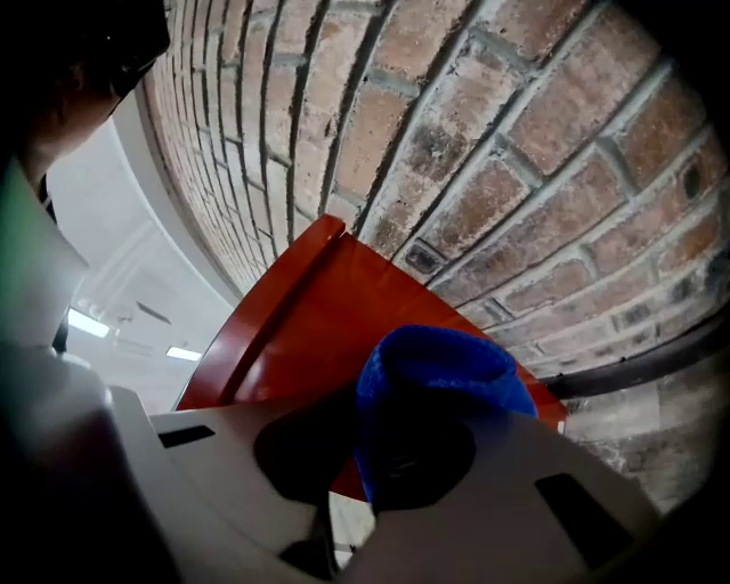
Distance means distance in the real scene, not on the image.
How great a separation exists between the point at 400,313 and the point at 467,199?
116 millimetres

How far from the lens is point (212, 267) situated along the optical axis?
0.960 m

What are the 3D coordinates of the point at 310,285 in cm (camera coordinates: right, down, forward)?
(-4.3, -0.7, 12.2)

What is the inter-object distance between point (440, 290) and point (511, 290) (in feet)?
0.289

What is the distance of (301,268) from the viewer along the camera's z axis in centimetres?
11.4

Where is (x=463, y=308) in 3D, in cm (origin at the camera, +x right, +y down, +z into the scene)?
(13.1, 1.9, 22.4)

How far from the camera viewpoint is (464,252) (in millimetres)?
167

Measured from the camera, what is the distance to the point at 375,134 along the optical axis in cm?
12.0

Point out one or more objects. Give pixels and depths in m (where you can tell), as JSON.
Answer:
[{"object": "red panel", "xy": [318, 331], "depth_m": 0.111}, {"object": "brick wall", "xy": [513, 149]}, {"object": "cloth", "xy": [440, 365]}]

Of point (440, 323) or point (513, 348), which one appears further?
point (513, 348)

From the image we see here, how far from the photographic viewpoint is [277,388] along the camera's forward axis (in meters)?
0.090

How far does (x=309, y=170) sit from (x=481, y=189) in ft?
0.617

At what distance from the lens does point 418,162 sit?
0.125 meters

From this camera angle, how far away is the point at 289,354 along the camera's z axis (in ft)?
0.327

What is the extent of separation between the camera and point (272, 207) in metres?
0.260

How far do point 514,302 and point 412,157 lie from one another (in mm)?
195

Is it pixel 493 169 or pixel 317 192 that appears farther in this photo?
pixel 317 192

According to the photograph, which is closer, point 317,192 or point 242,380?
point 242,380
